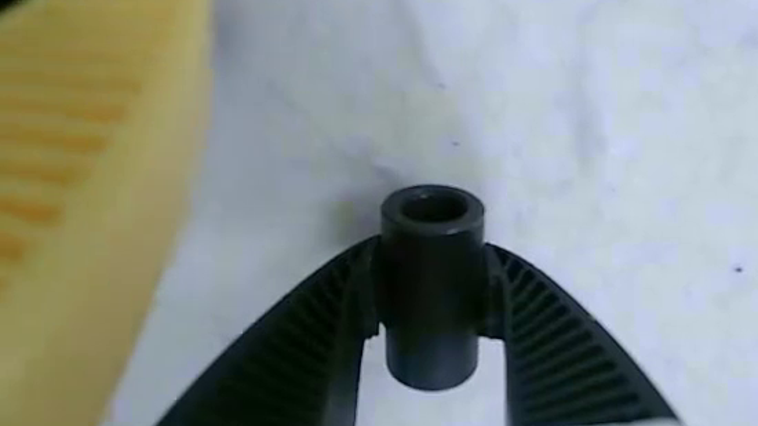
[request] how long the short black sleeve near column 432, row 324 in real life
[reply] 1.6 in
[request] Estimate the short black sleeve near column 432, row 324's real width, not how big it looks in the image.
[reply] 0.8 in
[request] Where along the depth axis is the short black sleeve near column 432, row 324, counting from the camera?
[reply] 4.7 in
